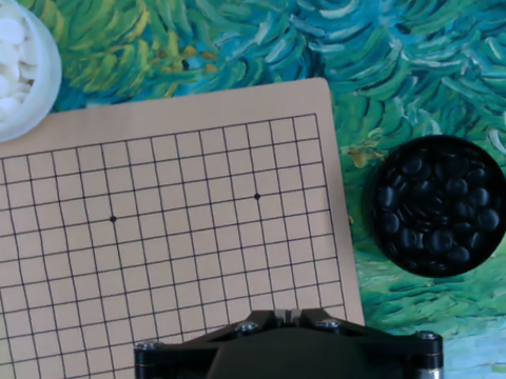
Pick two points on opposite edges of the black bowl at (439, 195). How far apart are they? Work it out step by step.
Physical span ≈ 12.8 cm
Opposite edges: (438, 136), (438, 277)
Apparent span = 277 - 136 = 141 px
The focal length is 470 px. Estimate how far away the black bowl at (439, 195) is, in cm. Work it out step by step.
Distance = focal length * physical span / apparent span = 470 * 12.8 / 141 = 42.7 cm
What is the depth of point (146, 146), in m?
0.454
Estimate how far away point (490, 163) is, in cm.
43.4
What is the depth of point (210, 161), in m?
0.459
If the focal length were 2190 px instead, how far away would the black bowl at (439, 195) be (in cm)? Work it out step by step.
Distance = focal length * physical span / apparent span = 2190 * 12.8 / 141 = 198.8 cm
